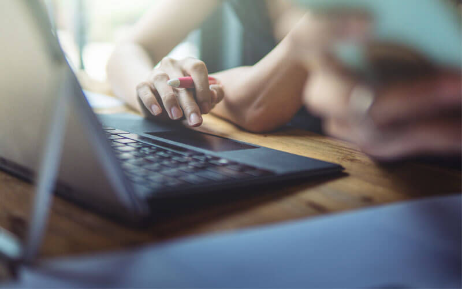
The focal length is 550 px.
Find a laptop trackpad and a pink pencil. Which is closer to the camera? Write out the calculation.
Laptop trackpad: pixel (202, 140), depth ≈ 64.6 cm
Pink pencil: pixel (187, 82), depth ≈ 76.0 cm
Compare the depths: 64.6 < 76.0
Answer: laptop trackpad
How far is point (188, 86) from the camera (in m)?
0.760
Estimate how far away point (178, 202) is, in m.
0.441
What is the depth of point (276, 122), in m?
0.780
